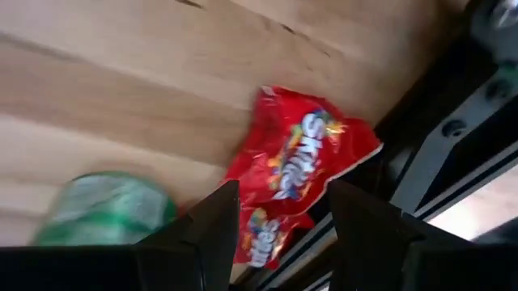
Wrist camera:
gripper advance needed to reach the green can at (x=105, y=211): 0.02 m
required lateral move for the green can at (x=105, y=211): left
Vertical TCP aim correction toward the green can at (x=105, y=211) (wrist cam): down
